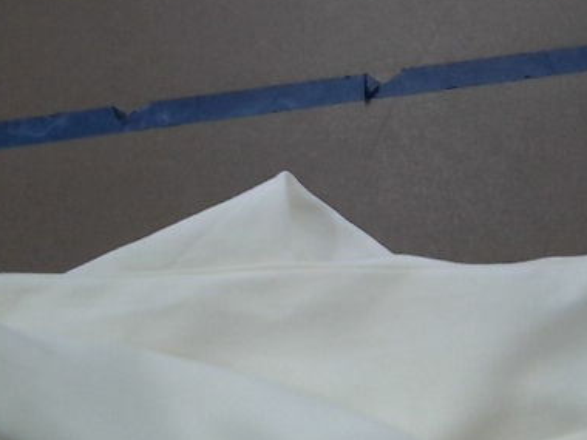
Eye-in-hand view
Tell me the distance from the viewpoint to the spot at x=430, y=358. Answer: about 0.174 meters
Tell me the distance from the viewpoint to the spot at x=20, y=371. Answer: about 0.142 meters
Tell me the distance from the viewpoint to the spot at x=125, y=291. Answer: about 0.180 meters
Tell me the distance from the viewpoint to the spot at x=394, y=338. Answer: about 0.176 meters
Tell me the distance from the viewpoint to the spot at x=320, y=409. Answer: about 0.147 meters
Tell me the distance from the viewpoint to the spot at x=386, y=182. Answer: about 0.203 meters
